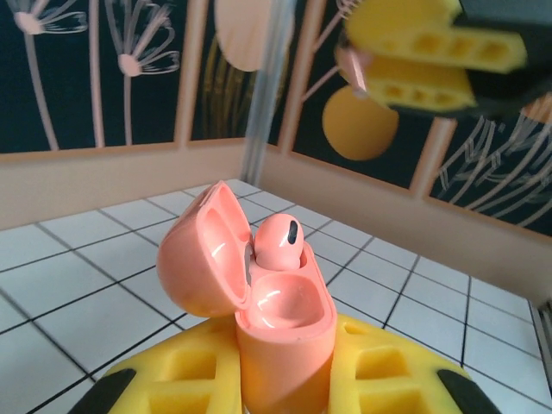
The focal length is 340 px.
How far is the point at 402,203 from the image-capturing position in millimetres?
772

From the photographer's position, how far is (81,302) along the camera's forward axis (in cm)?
38.6

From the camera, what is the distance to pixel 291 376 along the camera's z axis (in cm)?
6.5

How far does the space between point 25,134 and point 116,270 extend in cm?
22.6

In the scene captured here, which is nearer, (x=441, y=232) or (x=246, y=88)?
(x=441, y=232)

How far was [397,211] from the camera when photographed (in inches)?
30.74

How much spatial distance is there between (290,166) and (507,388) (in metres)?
0.643

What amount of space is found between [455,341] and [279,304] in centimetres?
48.8

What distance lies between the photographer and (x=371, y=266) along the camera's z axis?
2.023ft

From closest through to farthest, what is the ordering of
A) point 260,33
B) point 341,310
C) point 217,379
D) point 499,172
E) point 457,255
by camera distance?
point 217,379 < point 341,310 < point 499,172 < point 457,255 < point 260,33

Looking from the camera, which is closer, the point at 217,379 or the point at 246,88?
the point at 217,379

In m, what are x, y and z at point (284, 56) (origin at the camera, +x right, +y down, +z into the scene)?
(0.024, -0.378, 0.842)

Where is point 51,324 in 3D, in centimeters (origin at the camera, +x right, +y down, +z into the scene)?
(-23.0, 12.0, 34.9)

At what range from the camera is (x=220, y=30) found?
69.4cm

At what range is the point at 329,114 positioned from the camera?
2.691 feet

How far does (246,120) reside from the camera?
2.893ft

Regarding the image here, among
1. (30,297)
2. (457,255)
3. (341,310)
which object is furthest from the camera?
(457,255)

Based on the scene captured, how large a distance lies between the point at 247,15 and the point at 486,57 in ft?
2.407

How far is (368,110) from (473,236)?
0.352 m

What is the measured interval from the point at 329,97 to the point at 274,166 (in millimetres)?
230

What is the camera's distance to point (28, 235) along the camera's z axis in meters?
0.481

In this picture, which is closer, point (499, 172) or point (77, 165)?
point (77, 165)

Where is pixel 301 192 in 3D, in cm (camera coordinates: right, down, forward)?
(7.1, -4.2, 89.8)
